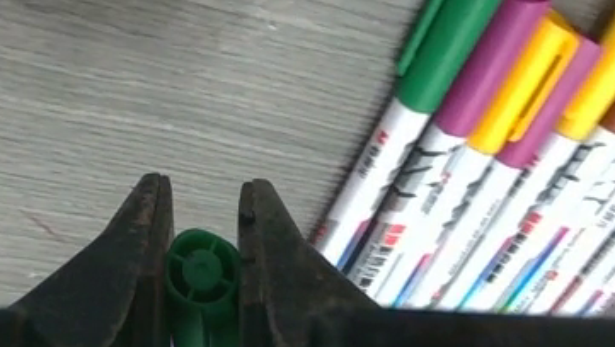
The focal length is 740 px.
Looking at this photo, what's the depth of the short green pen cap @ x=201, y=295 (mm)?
approx. 113 mm
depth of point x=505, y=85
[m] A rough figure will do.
approx. 0.20 m
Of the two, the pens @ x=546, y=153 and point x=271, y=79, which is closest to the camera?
point x=271, y=79
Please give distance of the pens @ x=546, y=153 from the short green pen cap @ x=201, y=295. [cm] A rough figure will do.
approx. 14 cm
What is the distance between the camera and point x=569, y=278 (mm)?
approx. 259 mm
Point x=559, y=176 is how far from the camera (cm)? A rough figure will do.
approx. 23 cm
